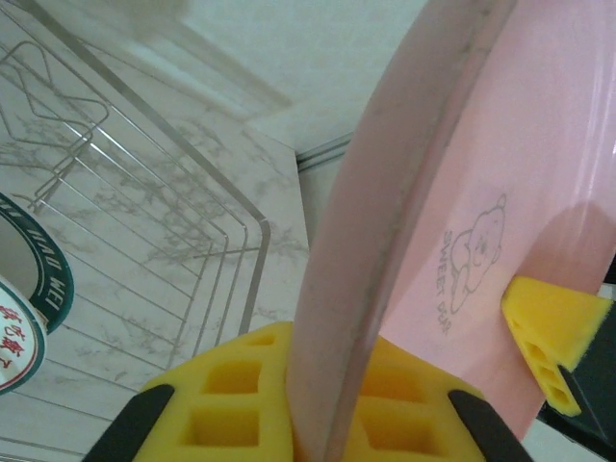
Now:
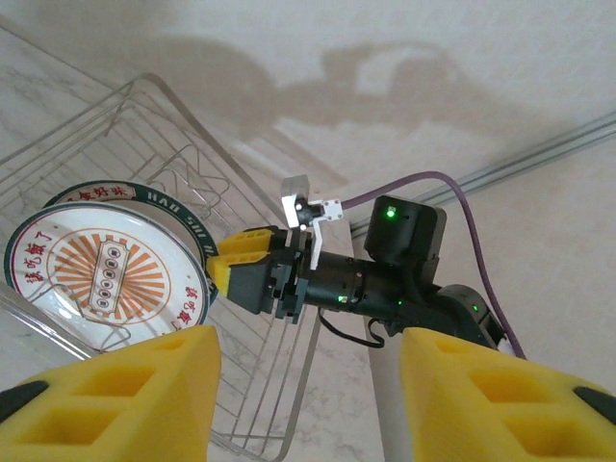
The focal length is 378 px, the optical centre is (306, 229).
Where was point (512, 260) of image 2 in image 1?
hidden
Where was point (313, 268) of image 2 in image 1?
moved
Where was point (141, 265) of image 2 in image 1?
out of view
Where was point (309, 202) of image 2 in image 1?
moved
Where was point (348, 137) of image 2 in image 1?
[291, 41]
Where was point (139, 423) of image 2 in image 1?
on the gripper
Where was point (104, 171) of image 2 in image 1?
out of view
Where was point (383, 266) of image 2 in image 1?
moved
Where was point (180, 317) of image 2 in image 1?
[4, 346]
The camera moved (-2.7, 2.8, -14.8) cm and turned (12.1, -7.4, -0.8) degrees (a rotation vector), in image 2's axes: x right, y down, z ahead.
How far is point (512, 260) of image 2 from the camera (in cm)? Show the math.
In image 1: hidden, so can't triangulate
Depth ~ 76.0 cm
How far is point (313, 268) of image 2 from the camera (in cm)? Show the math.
In image 1: it moved, so can't triangulate
Depth ~ 34.2 cm
